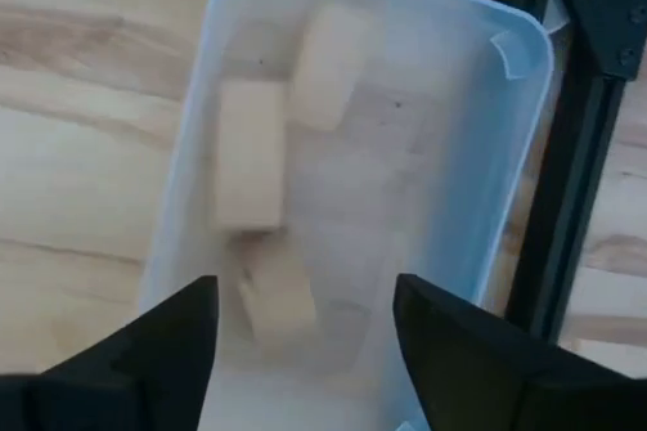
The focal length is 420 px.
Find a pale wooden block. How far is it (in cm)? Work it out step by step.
Location: (250, 180)
Edges: (248, 230), (251, 82)
Apparent span = √((251 − 248)² + (230 − 82)²) = 148 px
Physical span ≈ 5.9 cm
Depth = focal length × physical span / apparent span = 420 × 5.9 / 148 = 16.7 cm
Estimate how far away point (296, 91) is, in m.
0.207
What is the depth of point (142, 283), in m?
0.209
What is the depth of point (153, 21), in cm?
19.6
